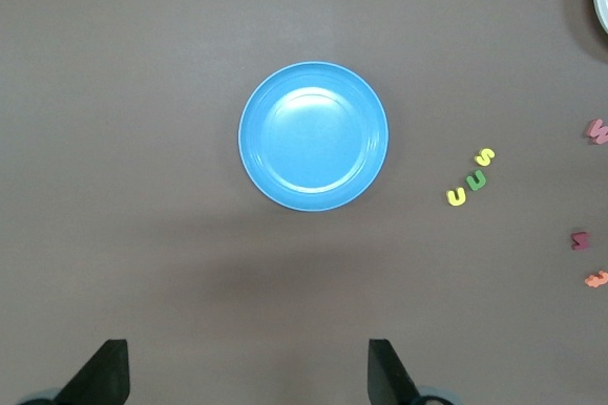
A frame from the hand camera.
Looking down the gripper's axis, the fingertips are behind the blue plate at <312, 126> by 40.2 cm.
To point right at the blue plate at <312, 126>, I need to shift 6.0 cm right and 12.0 cm up.
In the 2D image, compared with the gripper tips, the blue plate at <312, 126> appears higher.
